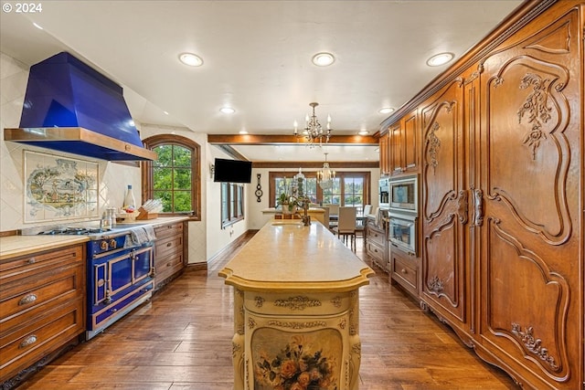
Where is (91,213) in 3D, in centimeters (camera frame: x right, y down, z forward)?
(-244, 22, 300)

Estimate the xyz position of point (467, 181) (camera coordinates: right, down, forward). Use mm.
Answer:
(1435, -112, 2020)

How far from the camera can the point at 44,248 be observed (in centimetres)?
180

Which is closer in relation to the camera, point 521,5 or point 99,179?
point 521,5

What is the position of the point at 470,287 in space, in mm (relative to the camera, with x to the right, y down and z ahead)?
(1459, 757, 2021)

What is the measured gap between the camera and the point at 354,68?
2.14 m

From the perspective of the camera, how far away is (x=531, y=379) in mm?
1488

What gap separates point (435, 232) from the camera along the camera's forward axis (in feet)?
8.14

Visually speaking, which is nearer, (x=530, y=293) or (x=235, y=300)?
(x=235, y=300)

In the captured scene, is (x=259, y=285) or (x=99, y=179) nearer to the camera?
(x=259, y=285)

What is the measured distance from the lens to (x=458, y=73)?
7.00 feet

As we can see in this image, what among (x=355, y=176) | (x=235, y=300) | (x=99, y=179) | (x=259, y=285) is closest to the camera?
(x=259, y=285)

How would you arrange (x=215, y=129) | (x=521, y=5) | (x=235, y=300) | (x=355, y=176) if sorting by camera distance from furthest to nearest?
1. (x=355, y=176)
2. (x=215, y=129)
3. (x=521, y=5)
4. (x=235, y=300)

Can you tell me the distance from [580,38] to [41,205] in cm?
413

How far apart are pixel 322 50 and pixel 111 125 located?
2.29m

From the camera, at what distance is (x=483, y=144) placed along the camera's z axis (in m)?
1.85

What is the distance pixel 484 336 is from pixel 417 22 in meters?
2.29

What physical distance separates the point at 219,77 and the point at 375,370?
2.80 metres

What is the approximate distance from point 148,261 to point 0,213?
1398mm

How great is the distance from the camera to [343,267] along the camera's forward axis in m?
1.21

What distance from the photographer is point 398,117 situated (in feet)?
11.0

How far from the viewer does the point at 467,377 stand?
1.78 m

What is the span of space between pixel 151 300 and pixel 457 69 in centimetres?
417
